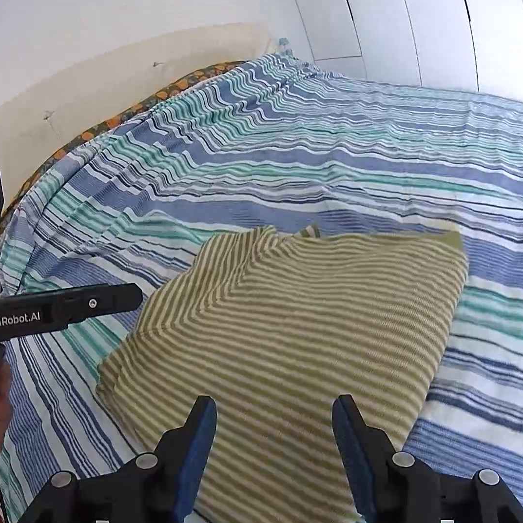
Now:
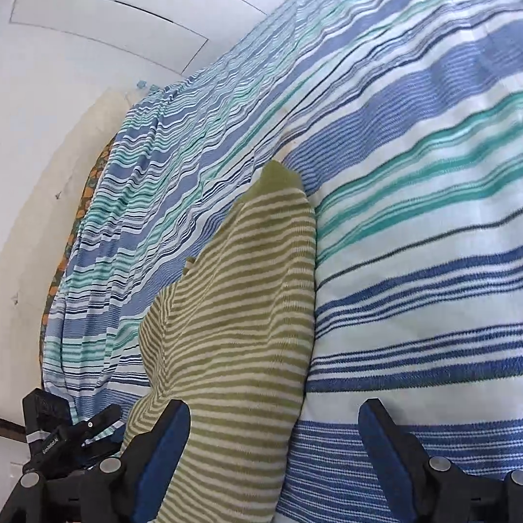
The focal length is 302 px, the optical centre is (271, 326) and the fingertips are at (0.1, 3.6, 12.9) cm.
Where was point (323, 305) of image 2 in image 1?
[462, 351]
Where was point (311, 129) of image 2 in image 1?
[475, 231]
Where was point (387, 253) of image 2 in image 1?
[513, 351]
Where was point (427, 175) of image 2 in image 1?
out of view
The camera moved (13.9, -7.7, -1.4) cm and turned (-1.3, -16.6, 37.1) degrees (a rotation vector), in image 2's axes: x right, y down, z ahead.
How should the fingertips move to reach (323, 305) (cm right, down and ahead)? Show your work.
In image 1: (462, 351)
Lens distortion: too large to triangulate
Depth by eye ≈ 15.4 cm
Right of the camera = (x − centre x) × depth ÷ focal length = (323 − 271) × 15.4 ÷ 302 = 2.7 cm
Down from the camera = (y − centre y) × depth ÷ focal length = (305 − 326) × 15.4 ÷ 302 = -1.1 cm
Offset = (right, down, depth) − fingertips = (2.7, -1.1, 15.4) − (0.1, 3.6, 12.9) = (2.6, -4.7, 2.5) cm
Would the fingertips close on that exact spot? no
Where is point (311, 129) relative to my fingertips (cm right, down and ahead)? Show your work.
In image 1: (475, 231)
Lens distortion: too large to triangulate
Depth by eye ≈ 20.8 cm
Right of the camera ≈ 3.2 cm
Down from the camera ≈ -16.2 cm
Offset = (right, down, depth) − fingertips = (3.2, -16.2, 20.8) − (0.1, 3.6, 12.9) = (3.1, -19.8, 7.9) cm
Would the fingertips close on that exact spot? no
